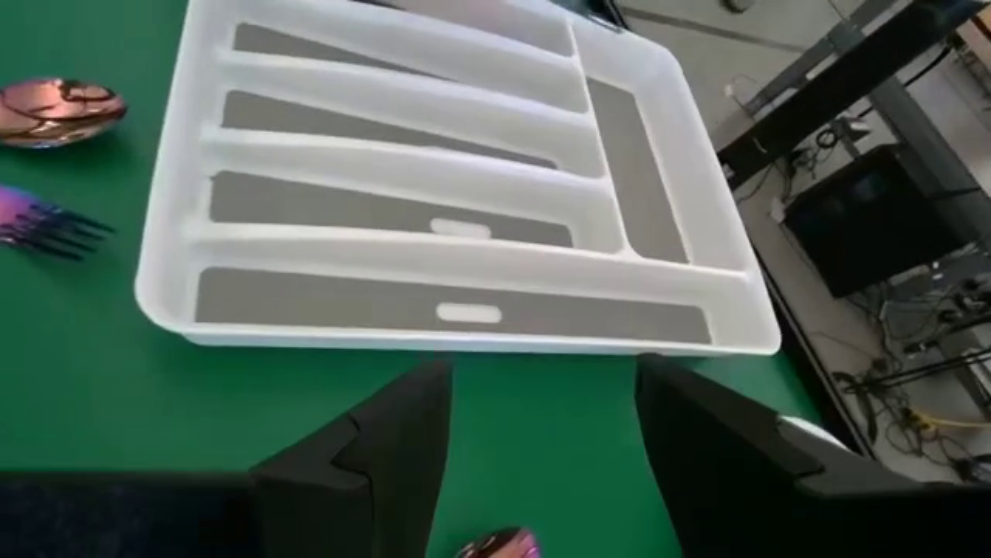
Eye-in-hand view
**If you ran np.flipud on the photo, which side would the spoon seen at (56, 107) appear on, right or left?**
left

**Splitting the image down the middle, would the left piece hold more or less of the fork seen at (45, 217) than the right piece?**
more

**If I flick the spoon seen at (56, 107) sideways toward whichever left-or-right border of the image is closest, does it go left or right?**
left

